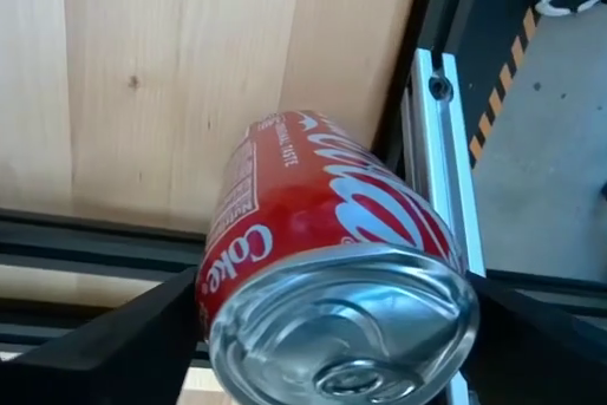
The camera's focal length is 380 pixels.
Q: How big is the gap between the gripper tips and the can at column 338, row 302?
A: 3.2 cm
